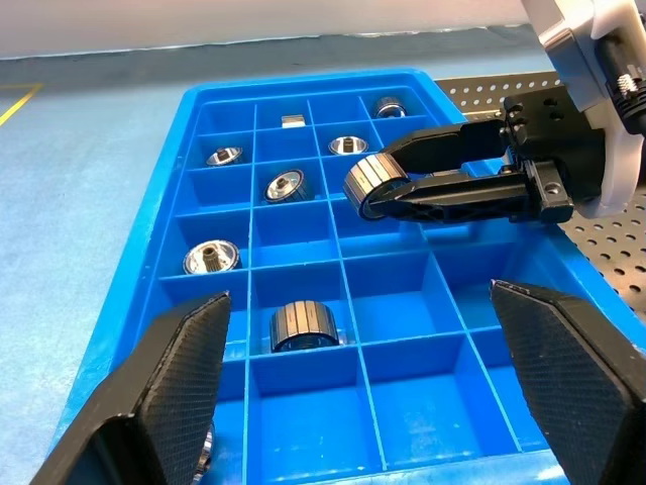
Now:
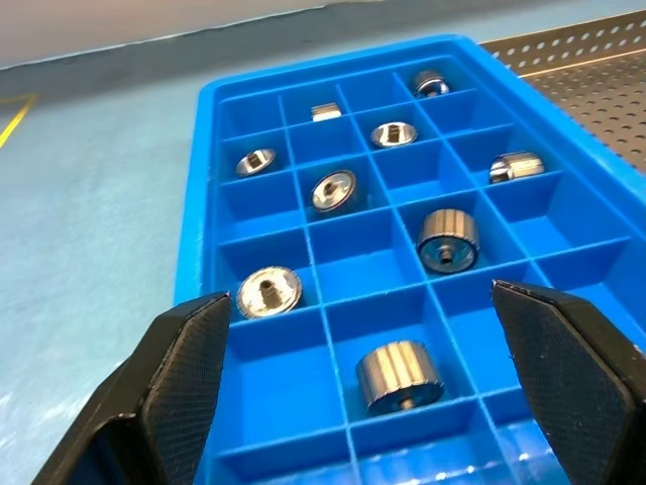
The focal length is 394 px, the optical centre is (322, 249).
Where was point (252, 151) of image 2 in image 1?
[224, 147]
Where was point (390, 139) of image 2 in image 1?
[345, 150]
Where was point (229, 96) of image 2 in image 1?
[211, 100]
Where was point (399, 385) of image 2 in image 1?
[297, 332]
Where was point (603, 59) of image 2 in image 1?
hidden
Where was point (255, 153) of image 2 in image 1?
[226, 149]
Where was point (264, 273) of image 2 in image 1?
[210, 243]
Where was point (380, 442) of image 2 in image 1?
[278, 381]
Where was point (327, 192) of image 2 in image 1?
[279, 186]
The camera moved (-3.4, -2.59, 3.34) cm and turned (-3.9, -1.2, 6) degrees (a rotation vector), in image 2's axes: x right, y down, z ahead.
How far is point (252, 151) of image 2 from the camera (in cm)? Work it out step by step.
Match in image 1: (224, 147)
Lens distortion: small
Without the rotation = (224, 147) rotated by (3.9, 1.2, -6) degrees = (219, 129)
Shift in x = 219 − 252 = -33 px
Pixels from centre = 219 − 322 = -103 px
Depth = (focal length × move right − pixels from centre × move ahead) ÷ shift = (394 × (-3.4) − (-103) × 3.34) ÷ (-33) = (-1339.6 − (-344.02)) ÷ (-33) = -995.58 ÷ (-33) = 30.2 cm
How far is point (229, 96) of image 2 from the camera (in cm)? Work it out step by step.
Match in image 1: (211, 100)
Lens distortion: small
Without the rotation = (211, 100) rotated by (3.9, 1.2, -6) degrees = (200, 82)
Shift in x = 200 − 229 = -29 px
Pixels from centre = 200 − 322 = -122 px
Depth = (focal length × move right − pixels from centre × move ahead) ÷ shift = (394 × (-3.4) − (-122) × 3.34) ÷ (-29) = (-1339.6 − (-407.48)) ÷ (-29) = -932.12 ÷ (-29) = 32.1 cm
